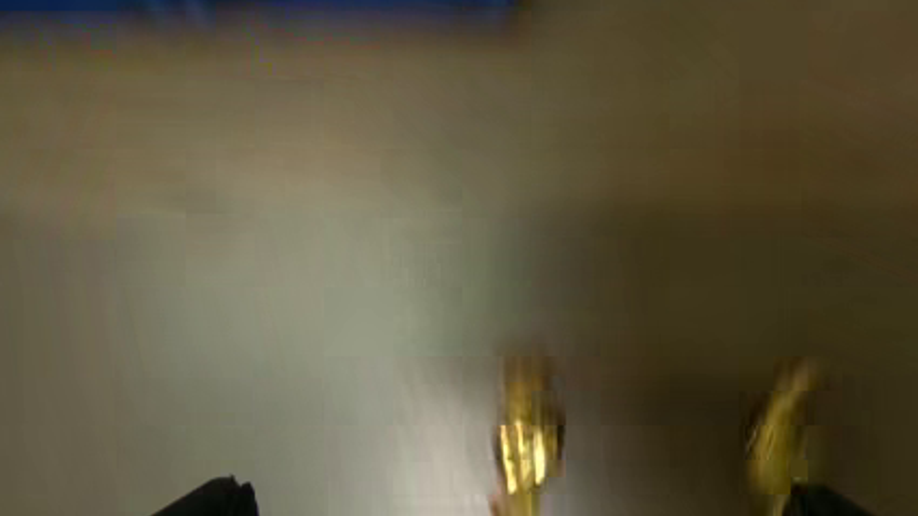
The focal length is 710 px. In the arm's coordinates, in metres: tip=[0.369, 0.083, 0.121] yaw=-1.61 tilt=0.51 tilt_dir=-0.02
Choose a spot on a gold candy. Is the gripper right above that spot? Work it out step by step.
Gold candy: pixel (530, 439)
Spot straight below the gripper: (534, 366)
Gap right in the image ≈ 0.000 m
Gap up in the image ≈ -0.024 m
Image right, in the arm's axes = (cos(yaw), sin(yaw)) = (cos(-1.61), sin(-1.61)) = (-0.039, -0.999)
Image up, in the arm's axes = (-sin(yaw), cos(yaw)) = (0.999, -0.039)
Move = gap right × image right + gap up × image up = 0.000 × (-0.039, -0.999) + (-0.024) × (0.999, -0.039) = (-0.024, 0.001) m
Target = tip + move = (0.369, 0.083) + (-0.024, 0.001) = (0.345, 0.084) m
Distance to move = √((-0.024)² + 0.001²) = 0.024 m
Lined up (within 0.02 m)? 0.024 ≥ 0.02, so no
